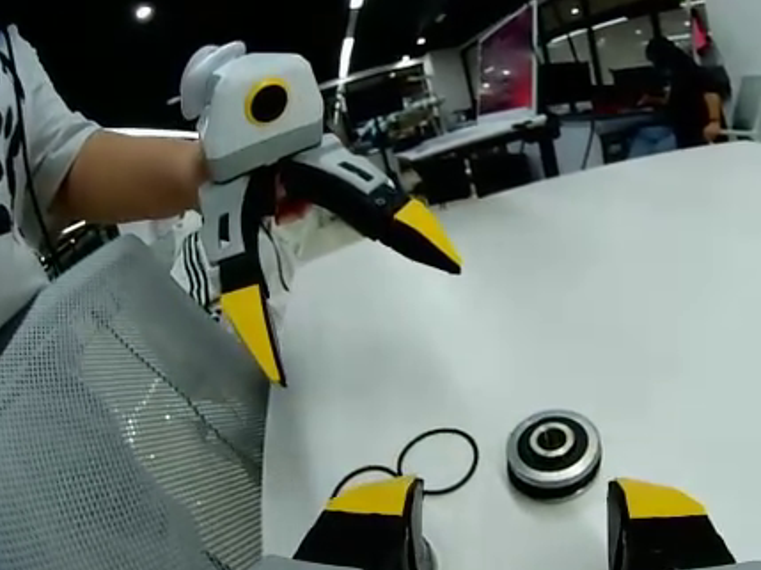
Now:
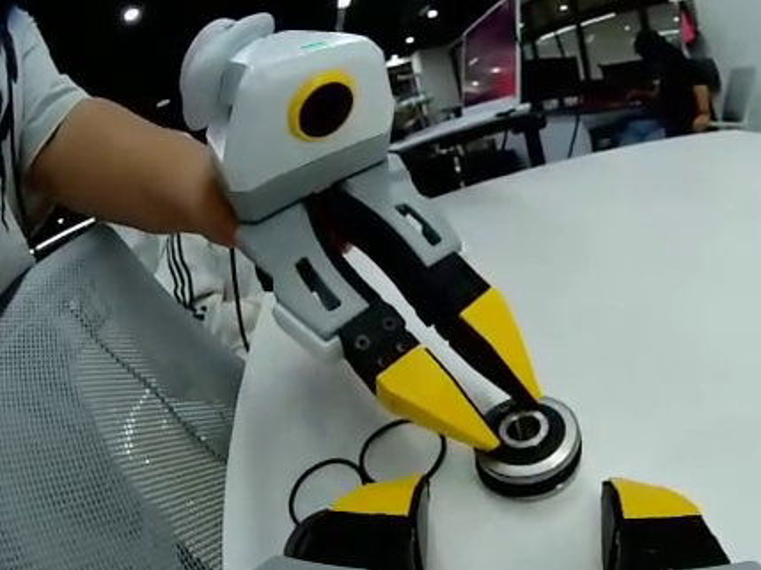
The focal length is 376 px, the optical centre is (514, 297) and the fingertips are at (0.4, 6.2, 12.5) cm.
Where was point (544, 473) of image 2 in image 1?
[569, 479]
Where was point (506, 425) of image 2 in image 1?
[536, 436]
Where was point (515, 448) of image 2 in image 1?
[544, 456]
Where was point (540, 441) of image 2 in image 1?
[566, 451]
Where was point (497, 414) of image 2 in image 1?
[528, 426]
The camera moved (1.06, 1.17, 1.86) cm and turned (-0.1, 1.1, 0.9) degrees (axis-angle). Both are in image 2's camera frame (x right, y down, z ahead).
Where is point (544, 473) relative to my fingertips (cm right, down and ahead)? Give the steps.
Match in image 1: (569, 479)
Lens distortion: too large to triangulate
Depth by eye: about 12.3 cm
Right of the camera: about 1.1 cm
Down from the camera: about 6.3 cm
Offset = (right, down, depth) - fingertips = (1.1, 6.3, 12.3) - (0.4, 6.2, 12.5) = (0.7, 0.1, -0.2) cm
Between the fingers? yes
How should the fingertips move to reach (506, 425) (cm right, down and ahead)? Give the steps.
Match in image 1: (536, 436)
Lens distortion: too large to triangulate
Depth by eye: about 14.0 cm
Right of the camera: about -0.3 cm
Down from the camera: about 5.0 cm
Offset = (right, down, depth) - fingertips = (-0.3, 5.0, 14.0) - (0.4, 6.2, 12.5) = (-0.7, -1.2, 1.5) cm
Between the fingers? maybe
